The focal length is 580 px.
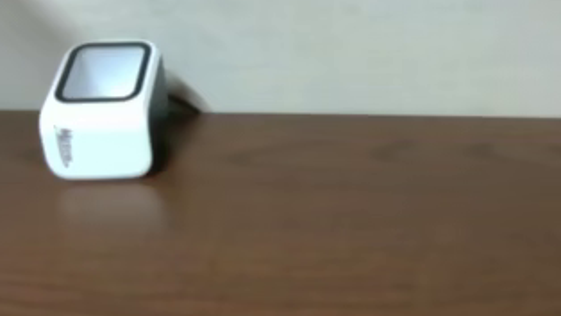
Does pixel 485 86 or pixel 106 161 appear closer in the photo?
pixel 106 161

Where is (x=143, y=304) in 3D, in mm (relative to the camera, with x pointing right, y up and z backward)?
(-82, -90, -362)

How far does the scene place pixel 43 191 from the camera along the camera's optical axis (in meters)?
0.499

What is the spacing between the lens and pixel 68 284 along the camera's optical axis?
15.25 inches

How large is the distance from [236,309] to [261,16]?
31.0cm

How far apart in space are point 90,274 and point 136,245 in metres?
0.038

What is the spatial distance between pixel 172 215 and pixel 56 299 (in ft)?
0.350

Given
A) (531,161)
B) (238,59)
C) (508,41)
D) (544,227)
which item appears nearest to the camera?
(544,227)

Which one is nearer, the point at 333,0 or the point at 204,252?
the point at 204,252

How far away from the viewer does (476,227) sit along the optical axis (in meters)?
0.405

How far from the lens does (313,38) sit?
56.6cm

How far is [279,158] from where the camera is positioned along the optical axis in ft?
1.723

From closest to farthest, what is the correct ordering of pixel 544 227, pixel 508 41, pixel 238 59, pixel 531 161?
pixel 544 227 < pixel 531 161 < pixel 508 41 < pixel 238 59

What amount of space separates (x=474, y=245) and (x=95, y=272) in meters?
0.256

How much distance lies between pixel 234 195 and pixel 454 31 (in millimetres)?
259

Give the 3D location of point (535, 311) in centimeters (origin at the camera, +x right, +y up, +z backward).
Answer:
(15.2, -9.2, -32.3)

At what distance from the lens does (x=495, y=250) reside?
379mm

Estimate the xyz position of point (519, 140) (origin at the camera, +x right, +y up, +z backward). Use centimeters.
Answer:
(22.7, 1.8, -52.8)

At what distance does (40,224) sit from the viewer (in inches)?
17.91

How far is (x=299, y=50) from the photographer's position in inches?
22.61

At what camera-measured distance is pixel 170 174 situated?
51.1 cm

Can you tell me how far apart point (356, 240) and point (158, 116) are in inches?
8.79
